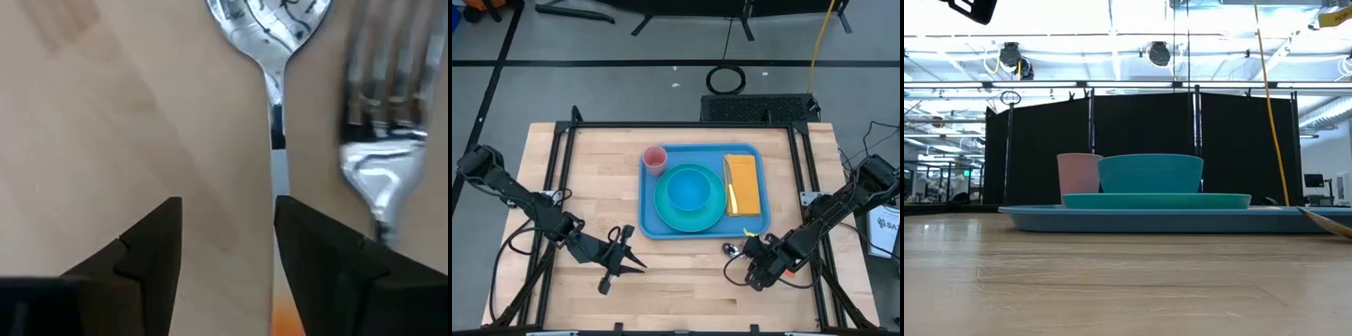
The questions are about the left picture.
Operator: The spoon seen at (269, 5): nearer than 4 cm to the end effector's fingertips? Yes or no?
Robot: No
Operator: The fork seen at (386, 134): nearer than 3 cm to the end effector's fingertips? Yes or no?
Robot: No
